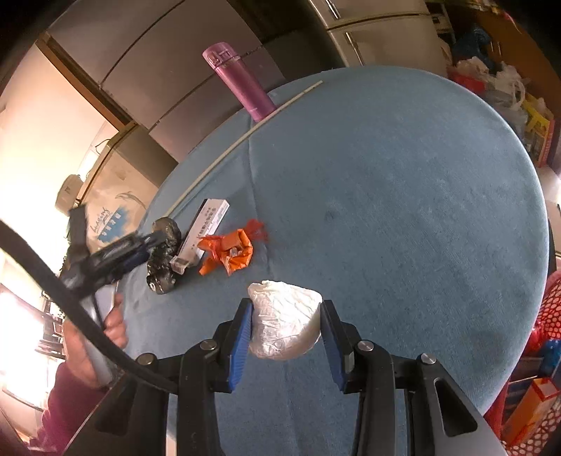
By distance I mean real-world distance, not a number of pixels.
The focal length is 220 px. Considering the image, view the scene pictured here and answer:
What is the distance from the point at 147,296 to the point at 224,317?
8.15 inches

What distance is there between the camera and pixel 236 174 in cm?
35.5

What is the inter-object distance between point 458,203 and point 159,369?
0.236 m

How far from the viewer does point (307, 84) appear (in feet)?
1.528

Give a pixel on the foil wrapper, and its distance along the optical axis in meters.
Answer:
[163, 267], 0.276 meters

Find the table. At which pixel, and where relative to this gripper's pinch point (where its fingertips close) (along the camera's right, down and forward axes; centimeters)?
[421, 175], offset (13.7, -10.8, 4.7)

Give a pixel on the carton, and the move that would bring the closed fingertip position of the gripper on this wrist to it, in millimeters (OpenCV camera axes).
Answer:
[207, 228], offset (-106, -62, 154)

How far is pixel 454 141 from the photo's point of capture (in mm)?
169

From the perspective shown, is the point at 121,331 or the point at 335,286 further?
the point at 121,331

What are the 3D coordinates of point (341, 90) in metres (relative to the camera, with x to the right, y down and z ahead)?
(0.122, -0.332, 0.356)

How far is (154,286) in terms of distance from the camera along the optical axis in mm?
275

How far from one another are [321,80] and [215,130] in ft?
1.269

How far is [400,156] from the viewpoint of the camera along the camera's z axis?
0.201m

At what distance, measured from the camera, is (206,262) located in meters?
0.245

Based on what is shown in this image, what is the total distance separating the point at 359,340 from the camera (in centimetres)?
8.1

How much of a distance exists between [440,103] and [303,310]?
352mm

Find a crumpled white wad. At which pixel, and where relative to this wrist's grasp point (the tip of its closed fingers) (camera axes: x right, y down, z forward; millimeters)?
(284, 323), offset (-1, 3, -21)

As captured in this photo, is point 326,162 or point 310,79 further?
point 310,79

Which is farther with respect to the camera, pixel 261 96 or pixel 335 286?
pixel 261 96

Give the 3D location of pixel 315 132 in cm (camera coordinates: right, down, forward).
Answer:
(5.0, -18.2, 30.5)

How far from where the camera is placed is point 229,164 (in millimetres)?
392
